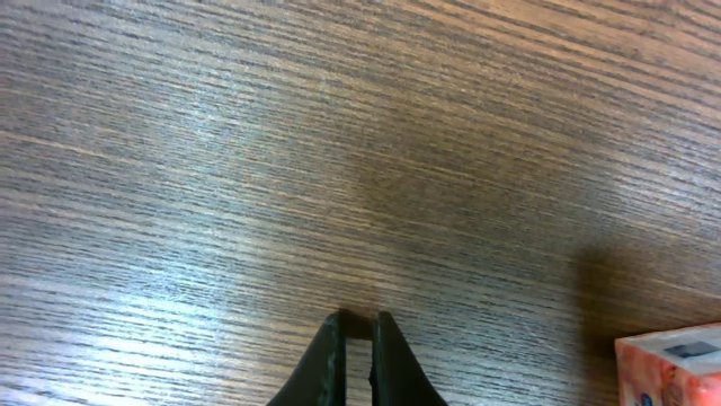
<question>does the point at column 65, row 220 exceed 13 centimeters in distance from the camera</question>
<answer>no</answer>
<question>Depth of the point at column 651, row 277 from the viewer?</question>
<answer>10.6 centimeters</answer>
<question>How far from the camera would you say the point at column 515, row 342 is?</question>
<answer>10.6 centimeters</answer>
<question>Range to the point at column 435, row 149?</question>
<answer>9.6 centimeters</answer>
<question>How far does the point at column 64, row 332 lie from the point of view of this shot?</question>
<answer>9.6 centimeters</answer>
